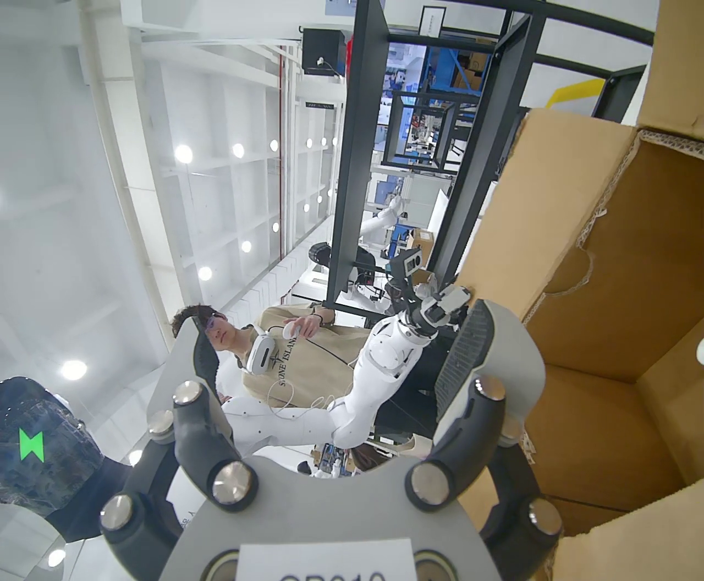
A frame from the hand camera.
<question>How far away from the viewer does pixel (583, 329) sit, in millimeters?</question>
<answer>Approximately 251 millimeters.</answer>
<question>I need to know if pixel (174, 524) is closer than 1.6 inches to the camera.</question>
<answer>Nope.</answer>
